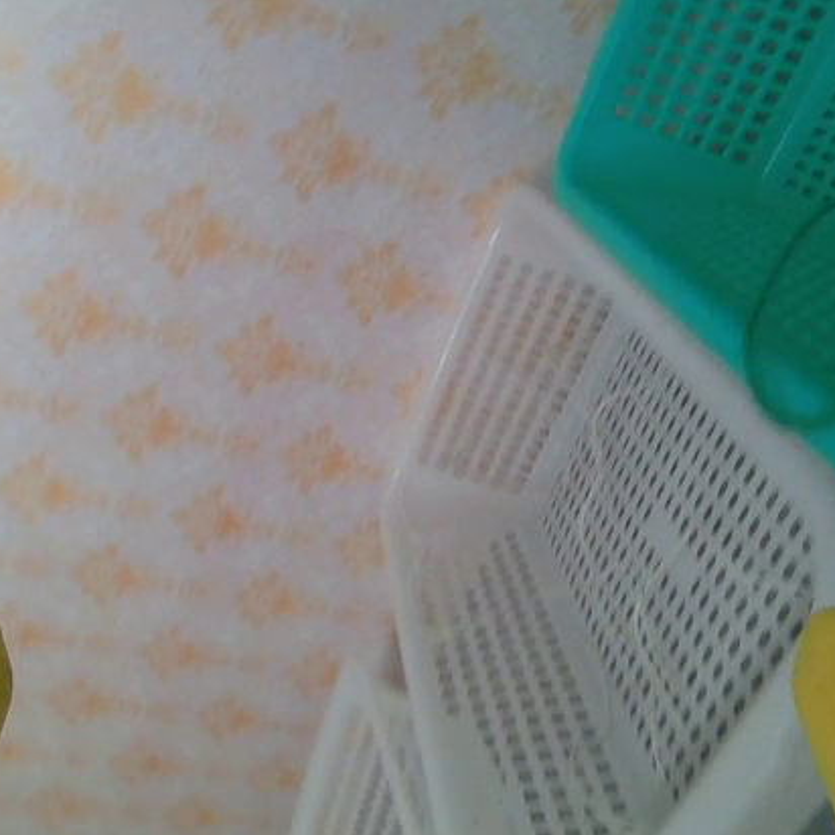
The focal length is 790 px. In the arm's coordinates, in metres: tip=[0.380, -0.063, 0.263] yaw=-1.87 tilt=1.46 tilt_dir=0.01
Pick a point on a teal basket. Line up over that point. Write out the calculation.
Teal basket: pixel (801, 142)
Where the gripper would land: right of the image
Error right in the image: about -0.037 m
Error up in the image: about 0.313 m
Image right, in the arm's axes = (cos(yaw), sin(yaw)) = (cos(-1.87), sin(-1.87)) = (-0.295, -0.956)
Image up, in the arm's axes = (-sin(yaw), cos(yaw)) = (0.956, -0.295)
Move = error right * image right + error up * image up = -0.037 * (-0.295, -0.956) + 0.313 * (0.956, -0.295) = (0.310, -0.057) m
New position = tip + move = (0.380, -0.063) + (0.310, -0.057) = (0.690, -0.120) m
Distance to move = sqrt(0.310^2 + (-0.057)^2) = 0.315 m
Lined up to begin with (within 0.02 m)? 0.315 >= 0.02, so no
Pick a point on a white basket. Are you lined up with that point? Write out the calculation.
White basket: pixel (617, 546)
Where the gripper would land: right of the image
Error right in the image: about -0.250 m
Error up in the image: about 0.204 m
Image right, in the arm's axes = (cos(yaw), sin(yaw)) = (cos(-1.87), sin(-1.87)) = (-0.295, -0.956)
Image up, in the arm's axes = (-sin(yaw), cos(yaw)) = (0.956, -0.295)
Move = error right * image right + error up * image up = -0.250 * (-0.295, -0.956) + 0.204 * (0.956, -0.295) = (0.269, 0.179) m
New position = tip + move = (0.380, -0.063) + (0.269, 0.179) = (0.649, 0.116) m
Distance to move = sqrt(0.269^2 + 0.179^2) = 0.323 m
Lined up (within 0.02 m)? 0.323 >= 0.02, so no
